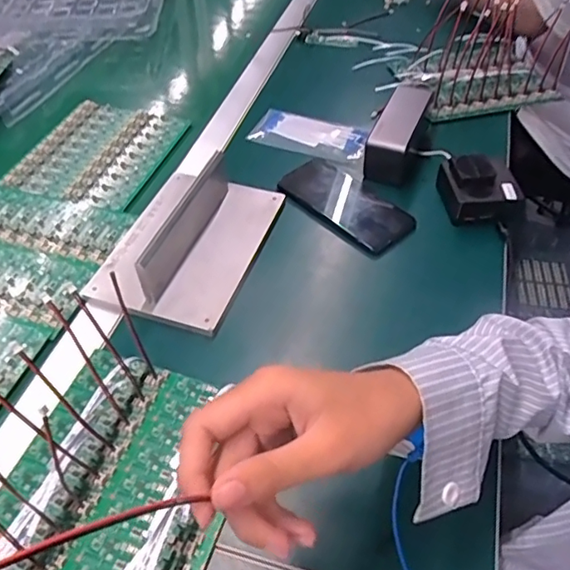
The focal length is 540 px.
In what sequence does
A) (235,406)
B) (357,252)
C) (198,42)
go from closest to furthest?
(235,406) < (357,252) < (198,42)

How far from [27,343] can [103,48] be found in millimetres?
548

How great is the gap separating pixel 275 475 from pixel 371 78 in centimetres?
70.3

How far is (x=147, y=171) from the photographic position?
0.641 meters

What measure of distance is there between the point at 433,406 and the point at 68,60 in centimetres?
76.5

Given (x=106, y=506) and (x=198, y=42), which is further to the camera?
(x=198, y=42)

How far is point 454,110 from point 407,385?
1.748ft

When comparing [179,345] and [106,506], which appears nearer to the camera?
[106,506]

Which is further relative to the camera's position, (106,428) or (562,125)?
(562,125)

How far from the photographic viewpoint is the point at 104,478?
40.3 centimetres

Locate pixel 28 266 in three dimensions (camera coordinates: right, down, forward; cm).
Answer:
(-26.0, -1.9, 54.8)

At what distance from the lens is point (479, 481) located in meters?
0.306

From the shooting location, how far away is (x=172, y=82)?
1602mm

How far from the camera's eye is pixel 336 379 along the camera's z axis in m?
0.262

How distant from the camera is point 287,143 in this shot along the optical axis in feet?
2.211

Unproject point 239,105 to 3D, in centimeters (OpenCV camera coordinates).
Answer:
(-6.3, -24.8, 74.9)

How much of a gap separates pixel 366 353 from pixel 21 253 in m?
0.366

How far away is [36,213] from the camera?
596 mm

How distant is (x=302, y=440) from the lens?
239mm

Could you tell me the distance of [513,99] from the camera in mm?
700

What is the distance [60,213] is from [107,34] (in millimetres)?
377

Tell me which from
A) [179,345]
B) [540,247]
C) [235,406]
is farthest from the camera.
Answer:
[540,247]

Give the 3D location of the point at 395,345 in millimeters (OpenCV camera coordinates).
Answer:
(101, 55, 497)
